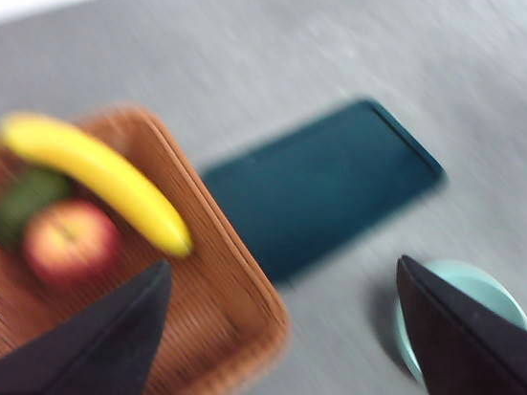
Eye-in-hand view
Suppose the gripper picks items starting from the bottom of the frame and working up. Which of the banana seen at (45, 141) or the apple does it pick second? the banana
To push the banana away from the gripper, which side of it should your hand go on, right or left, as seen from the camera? right
